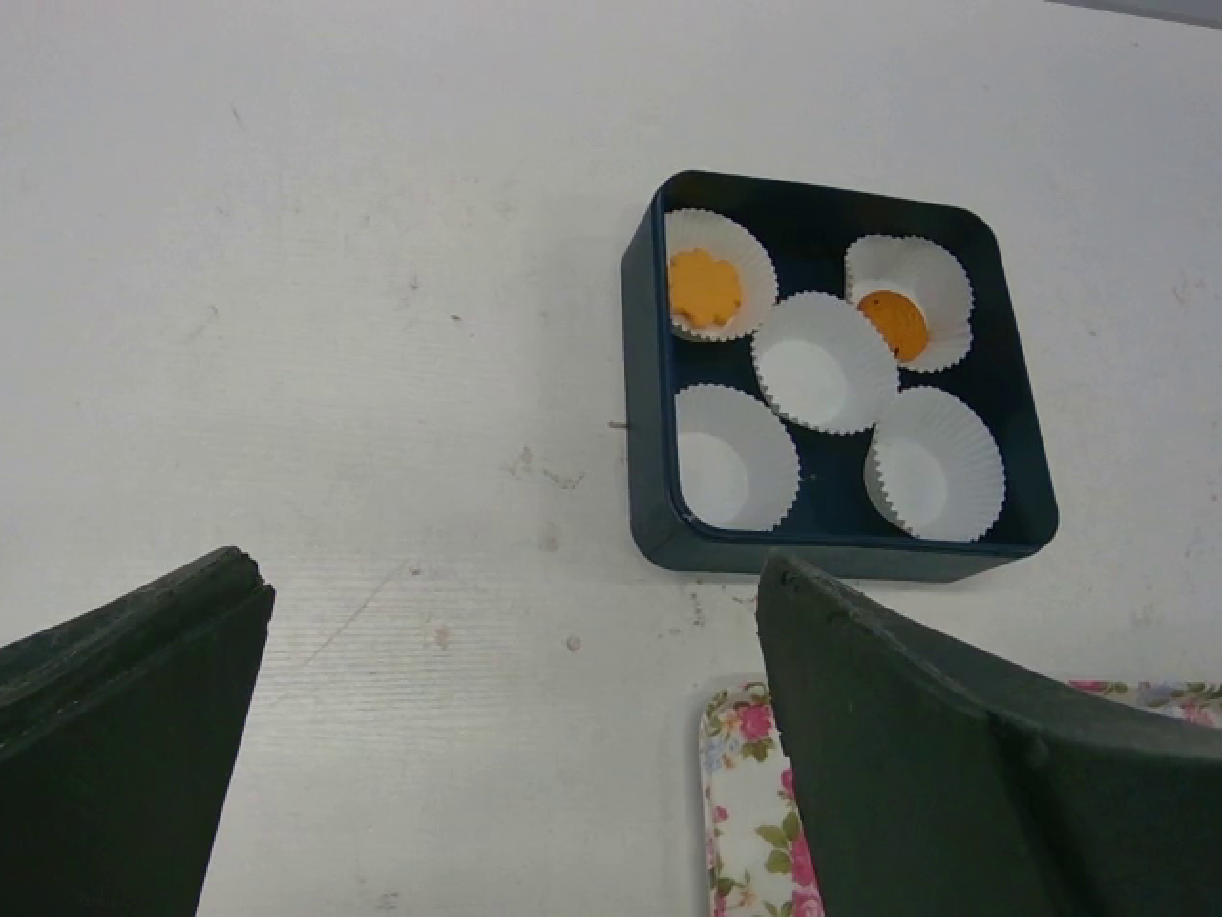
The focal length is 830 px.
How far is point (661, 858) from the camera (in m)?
0.34
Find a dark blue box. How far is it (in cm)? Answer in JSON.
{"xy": [802, 218], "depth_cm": 43.3}
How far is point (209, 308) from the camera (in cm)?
38.9
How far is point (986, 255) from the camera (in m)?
0.42
